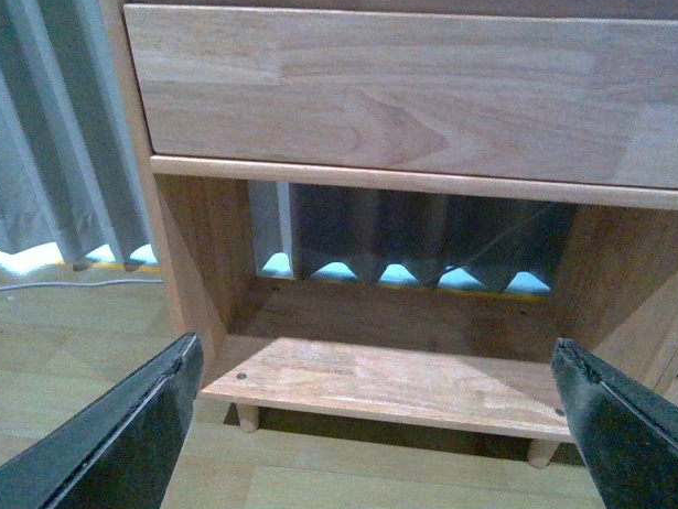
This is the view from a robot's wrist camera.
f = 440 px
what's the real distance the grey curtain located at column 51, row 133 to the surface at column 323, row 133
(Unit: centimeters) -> 81.5cm
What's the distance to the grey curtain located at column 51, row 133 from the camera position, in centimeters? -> 93.0cm
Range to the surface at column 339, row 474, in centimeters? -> 66.6cm
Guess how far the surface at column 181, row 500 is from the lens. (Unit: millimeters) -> 637mm
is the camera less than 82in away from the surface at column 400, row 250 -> yes
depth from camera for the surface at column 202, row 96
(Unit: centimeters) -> 39.4cm
